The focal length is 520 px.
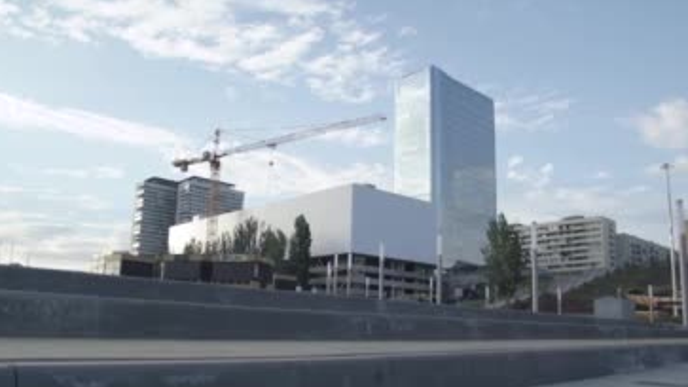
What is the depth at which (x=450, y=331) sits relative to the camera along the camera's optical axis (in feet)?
27.1

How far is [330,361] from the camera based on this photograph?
3.23 metres

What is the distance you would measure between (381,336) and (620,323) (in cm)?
931

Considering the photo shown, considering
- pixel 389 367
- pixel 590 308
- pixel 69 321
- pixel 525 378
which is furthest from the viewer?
pixel 590 308

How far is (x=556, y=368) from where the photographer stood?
5600 millimetres

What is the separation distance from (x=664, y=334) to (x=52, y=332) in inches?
637

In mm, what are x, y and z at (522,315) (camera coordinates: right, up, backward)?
(4049, -2830, -11958)

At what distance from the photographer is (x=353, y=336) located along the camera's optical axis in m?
6.72

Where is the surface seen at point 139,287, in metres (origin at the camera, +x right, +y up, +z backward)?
(-2.60, -1.20, -6.47)

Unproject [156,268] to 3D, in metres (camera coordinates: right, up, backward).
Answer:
(-11.67, -4.72, -31.84)

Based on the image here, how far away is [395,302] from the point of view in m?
10.1

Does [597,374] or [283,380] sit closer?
[283,380]

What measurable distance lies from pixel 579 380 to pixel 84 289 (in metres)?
5.93

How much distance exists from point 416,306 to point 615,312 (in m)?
12.6

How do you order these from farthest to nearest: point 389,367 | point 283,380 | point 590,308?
point 590,308
point 389,367
point 283,380

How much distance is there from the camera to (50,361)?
7.42 feet

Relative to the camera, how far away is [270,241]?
7620cm

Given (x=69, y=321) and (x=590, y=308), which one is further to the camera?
(x=590, y=308)

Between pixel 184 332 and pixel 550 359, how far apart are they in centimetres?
378

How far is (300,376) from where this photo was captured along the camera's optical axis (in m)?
3.04

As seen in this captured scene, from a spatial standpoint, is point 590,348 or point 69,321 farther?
point 590,348

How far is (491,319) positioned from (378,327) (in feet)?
11.4

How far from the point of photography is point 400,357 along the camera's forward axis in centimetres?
374
